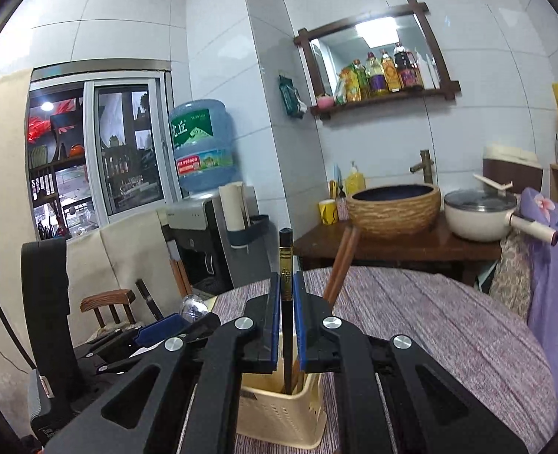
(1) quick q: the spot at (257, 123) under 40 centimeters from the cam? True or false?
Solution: False.
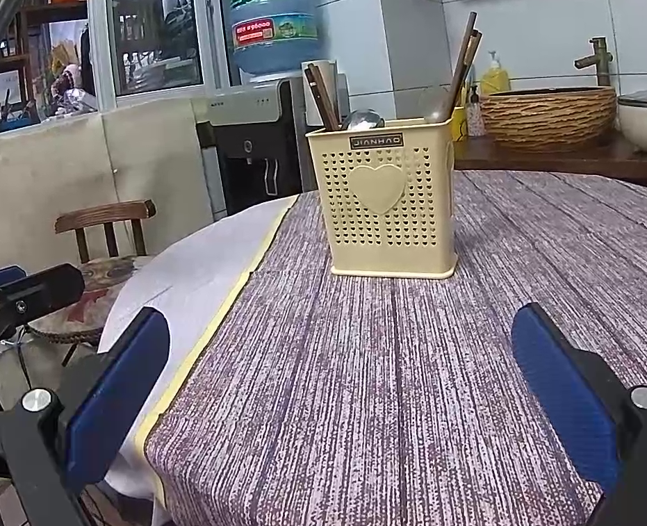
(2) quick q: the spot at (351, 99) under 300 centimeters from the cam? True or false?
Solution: True.
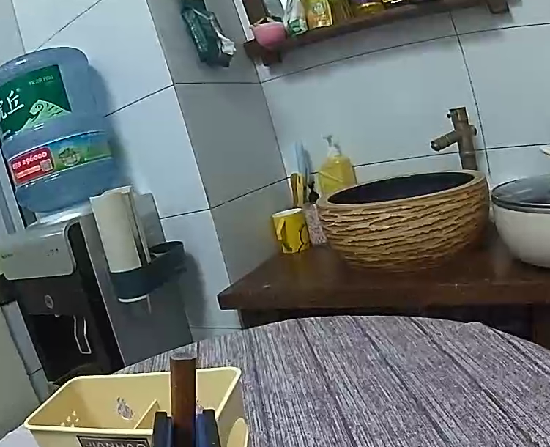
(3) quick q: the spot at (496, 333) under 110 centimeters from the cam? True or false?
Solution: True.
